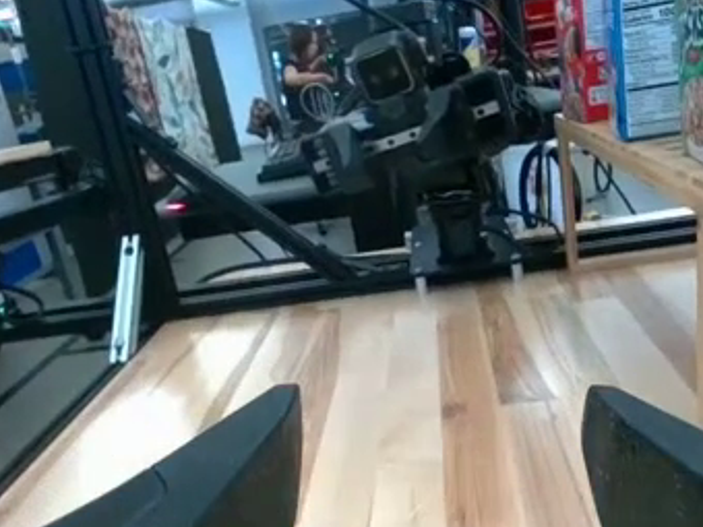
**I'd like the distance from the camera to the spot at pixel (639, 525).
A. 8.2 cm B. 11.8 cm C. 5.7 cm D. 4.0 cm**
A. 8.2 cm

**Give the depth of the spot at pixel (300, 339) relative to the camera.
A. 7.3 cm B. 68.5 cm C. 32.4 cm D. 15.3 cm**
B. 68.5 cm

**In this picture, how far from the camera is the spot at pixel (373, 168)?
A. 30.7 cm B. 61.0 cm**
B. 61.0 cm

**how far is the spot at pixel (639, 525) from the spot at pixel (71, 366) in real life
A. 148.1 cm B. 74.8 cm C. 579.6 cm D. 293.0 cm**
B. 74.8 cm

